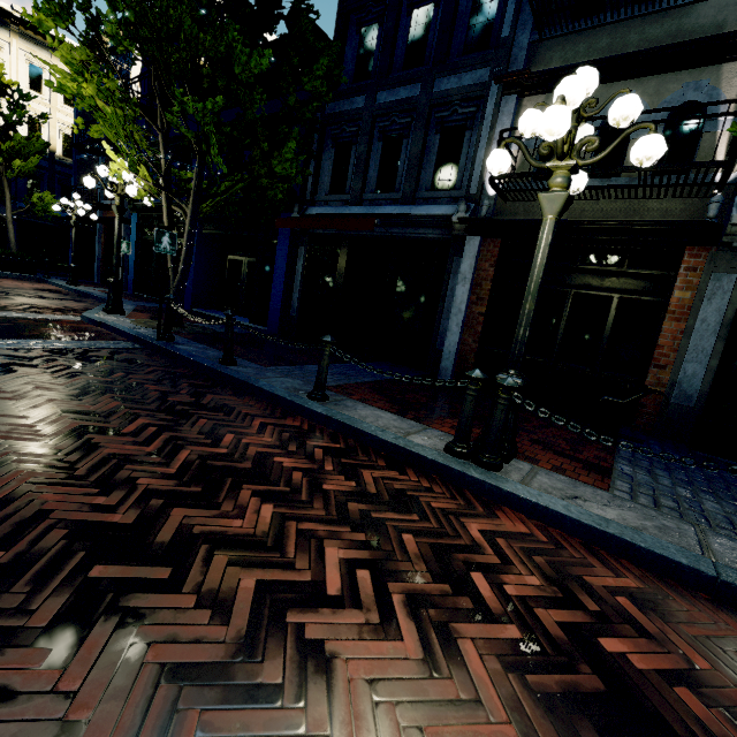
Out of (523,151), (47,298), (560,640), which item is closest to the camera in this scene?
(560,640)

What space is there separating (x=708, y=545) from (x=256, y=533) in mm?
3274

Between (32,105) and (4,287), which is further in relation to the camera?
(32,105)

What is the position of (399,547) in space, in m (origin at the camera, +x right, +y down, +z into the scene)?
(0.19, 1.13, 2.33)

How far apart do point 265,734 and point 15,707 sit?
0.81 metres

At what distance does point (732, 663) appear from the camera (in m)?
1.87

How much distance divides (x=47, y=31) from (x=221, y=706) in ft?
35.5

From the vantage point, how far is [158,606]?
5.37ft

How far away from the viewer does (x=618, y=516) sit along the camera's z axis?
296 centimetres

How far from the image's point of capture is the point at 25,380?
410 cm

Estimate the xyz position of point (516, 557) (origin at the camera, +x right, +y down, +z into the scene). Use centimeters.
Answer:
(98, 125, 243)

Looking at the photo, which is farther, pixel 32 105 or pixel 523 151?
pixel 32 105

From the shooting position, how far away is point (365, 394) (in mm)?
5617

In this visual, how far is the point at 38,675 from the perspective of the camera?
1292mm

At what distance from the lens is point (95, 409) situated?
3.64 meters

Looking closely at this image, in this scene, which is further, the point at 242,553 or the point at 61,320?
the point at 61,320

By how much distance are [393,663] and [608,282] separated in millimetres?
7147

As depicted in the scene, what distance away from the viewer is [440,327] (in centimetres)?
849

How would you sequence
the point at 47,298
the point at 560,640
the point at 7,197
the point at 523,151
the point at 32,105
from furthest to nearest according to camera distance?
1. the point at 32,105
2. the point at 7,197
3. the point at 47,298
4. the point at 523,151
5. the point at 560,640

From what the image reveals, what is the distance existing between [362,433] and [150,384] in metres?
2.88

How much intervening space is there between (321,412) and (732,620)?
3.56m

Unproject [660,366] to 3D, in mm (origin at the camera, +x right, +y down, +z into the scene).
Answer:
(4815, -28, 6078)

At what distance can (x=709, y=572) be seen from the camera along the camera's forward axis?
237 cm
